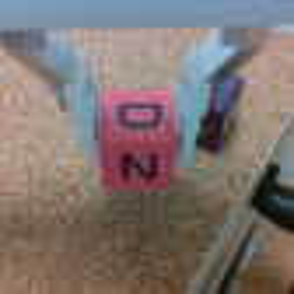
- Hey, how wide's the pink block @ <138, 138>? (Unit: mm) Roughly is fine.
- It's about 36 millimetres across.
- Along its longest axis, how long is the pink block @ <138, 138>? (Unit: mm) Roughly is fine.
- It comes to about 53 millimetres.
